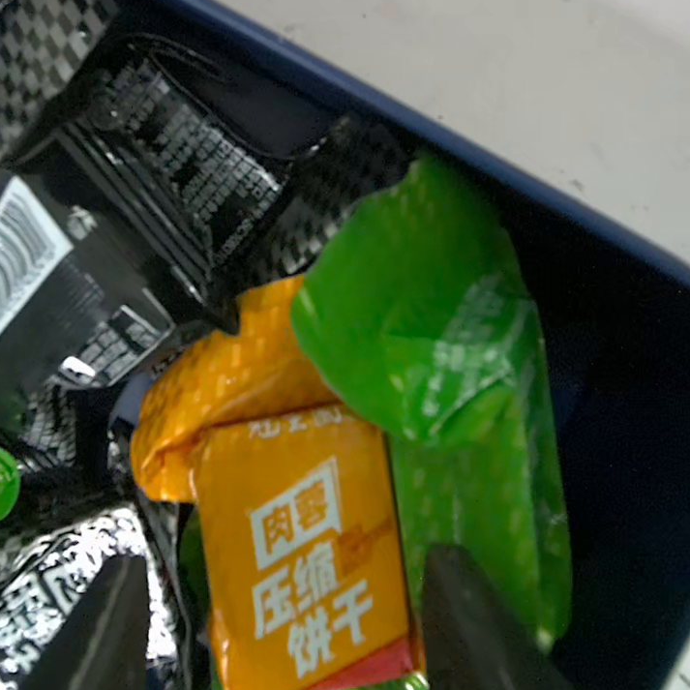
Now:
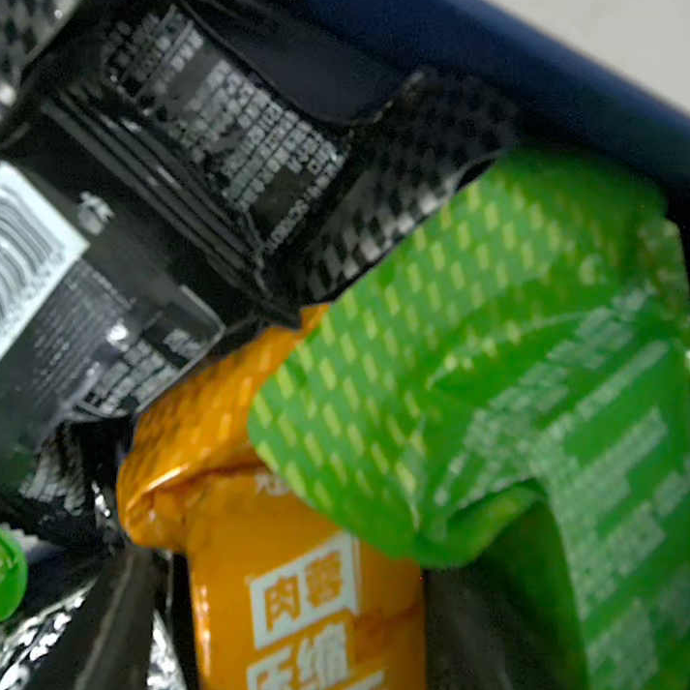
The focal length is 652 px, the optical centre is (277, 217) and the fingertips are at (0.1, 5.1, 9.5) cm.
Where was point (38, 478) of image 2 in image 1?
[34, 429]
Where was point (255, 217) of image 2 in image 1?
[211, 229]
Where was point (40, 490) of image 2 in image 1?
[36, 439]
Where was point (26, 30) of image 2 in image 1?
[37, 92]
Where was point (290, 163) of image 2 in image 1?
[238, 189]
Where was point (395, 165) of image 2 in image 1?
[313, 197]
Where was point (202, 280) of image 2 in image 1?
[160, 284]
